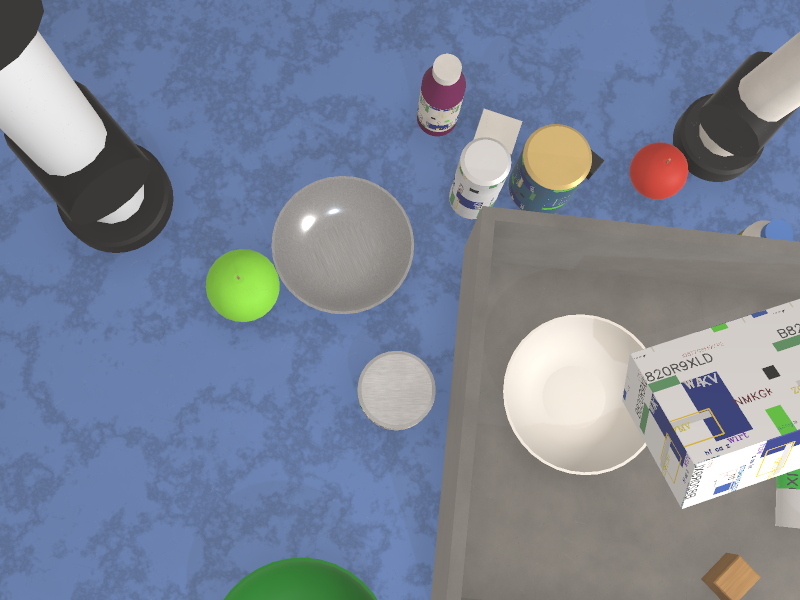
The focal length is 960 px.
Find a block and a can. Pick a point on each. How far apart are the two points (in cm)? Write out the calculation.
Block: pixel (730, 577), depth ≈ 101.3 cm
Can: pixel (550, 169), depth ≈ 102.0 cm
Gap across the image ≈ 46.9 cm
Depth gap = 102.0 - 101.3 = 0.7 cm
Distance = √(gap across the image² + depth gap²) = √(46.9² + 0.7²) = 46.9 cm
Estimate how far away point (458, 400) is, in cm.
97.3
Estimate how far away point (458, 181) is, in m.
1.031
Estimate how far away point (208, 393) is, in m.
1.070
